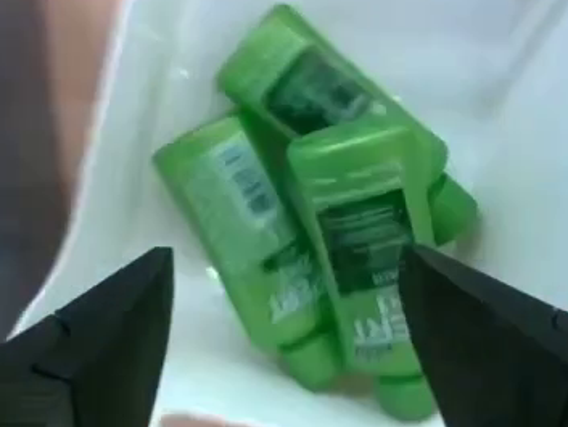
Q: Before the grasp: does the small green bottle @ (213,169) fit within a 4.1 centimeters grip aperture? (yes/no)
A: yes
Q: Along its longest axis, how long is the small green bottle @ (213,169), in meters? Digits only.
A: 0.097
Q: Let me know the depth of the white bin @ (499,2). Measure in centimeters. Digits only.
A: 19.0
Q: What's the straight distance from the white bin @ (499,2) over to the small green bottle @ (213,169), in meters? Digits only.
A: 0.122
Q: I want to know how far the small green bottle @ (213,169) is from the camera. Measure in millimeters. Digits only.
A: 170
